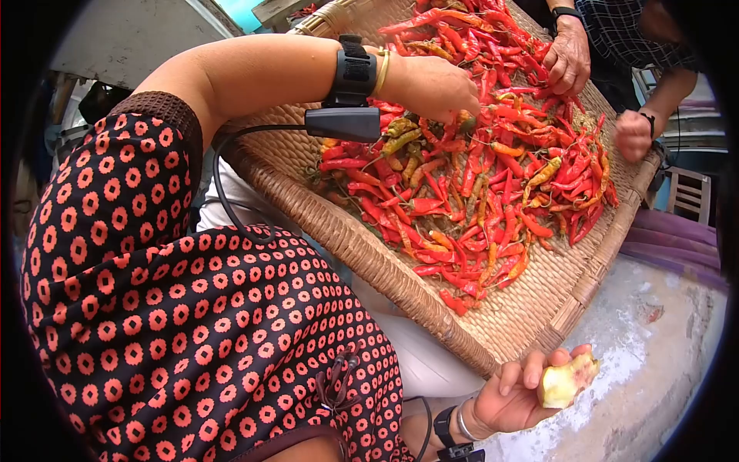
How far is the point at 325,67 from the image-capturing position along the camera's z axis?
0.162 m

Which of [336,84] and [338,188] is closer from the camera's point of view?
[336,84]

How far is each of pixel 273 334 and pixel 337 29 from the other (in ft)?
1.103

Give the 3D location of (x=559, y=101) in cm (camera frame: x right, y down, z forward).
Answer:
(34.9, -23.3, 29.9)

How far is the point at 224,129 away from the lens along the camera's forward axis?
0.199 m

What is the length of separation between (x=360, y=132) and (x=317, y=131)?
41 mm

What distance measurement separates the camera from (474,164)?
31.9cm

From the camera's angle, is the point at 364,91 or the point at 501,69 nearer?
the point at 364,91

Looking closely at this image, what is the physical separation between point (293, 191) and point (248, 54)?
139mm

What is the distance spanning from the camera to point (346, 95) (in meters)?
0.197

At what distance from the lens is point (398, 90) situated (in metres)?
0.200

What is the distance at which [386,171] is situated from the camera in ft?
0.984

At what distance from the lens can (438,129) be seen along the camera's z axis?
317 mm

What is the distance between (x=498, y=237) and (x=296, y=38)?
1.208ft

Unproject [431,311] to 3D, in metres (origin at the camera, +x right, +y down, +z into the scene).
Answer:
(0.063, 0.096, 0.244)

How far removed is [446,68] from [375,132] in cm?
11.3

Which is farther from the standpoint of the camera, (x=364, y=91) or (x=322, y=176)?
(x=322, y=176)

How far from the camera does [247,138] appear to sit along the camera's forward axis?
244 mm

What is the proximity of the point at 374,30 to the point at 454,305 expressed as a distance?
43.3 cm

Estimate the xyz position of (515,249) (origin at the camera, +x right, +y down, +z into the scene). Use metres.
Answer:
(0.229, 0.040, 0.335)

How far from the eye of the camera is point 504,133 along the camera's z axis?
0.982 feet
